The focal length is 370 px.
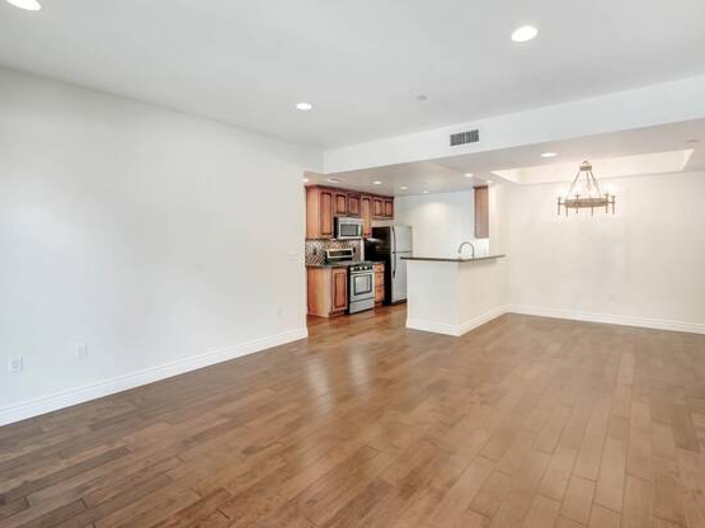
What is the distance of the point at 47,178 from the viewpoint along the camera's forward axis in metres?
3.12

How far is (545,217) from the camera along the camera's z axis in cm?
649

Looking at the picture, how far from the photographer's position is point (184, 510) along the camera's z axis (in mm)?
1942

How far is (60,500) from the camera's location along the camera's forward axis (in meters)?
2.08

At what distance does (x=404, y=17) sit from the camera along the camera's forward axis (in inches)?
86.8

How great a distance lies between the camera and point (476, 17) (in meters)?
2.19

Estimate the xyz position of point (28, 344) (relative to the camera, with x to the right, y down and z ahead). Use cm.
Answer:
(-261, 65, 307)

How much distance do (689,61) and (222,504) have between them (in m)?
4.34

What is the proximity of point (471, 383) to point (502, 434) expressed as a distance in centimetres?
93

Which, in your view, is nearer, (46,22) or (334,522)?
(334,522)

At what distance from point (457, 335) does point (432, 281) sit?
2.92 ft

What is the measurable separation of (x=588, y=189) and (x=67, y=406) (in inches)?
290

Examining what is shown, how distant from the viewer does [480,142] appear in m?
4.03

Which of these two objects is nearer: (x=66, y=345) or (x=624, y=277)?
(x=66, y=345)

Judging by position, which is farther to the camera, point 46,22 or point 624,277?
point 624,277

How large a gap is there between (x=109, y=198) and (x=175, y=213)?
0.60 m

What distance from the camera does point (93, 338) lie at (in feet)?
11.1

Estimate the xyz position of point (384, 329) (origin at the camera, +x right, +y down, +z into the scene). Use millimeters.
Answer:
(507, 1029, 5754)

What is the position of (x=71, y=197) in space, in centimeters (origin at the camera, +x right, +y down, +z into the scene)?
(-240, -57, 325)

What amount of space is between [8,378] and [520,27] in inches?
178

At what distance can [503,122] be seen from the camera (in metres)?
3.88

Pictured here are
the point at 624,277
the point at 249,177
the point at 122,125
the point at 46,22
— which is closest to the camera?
the point at 46,22

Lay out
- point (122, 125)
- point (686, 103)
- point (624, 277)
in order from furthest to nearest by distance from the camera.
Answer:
point (624, 277)
point (122, 125)
point (686, 103)
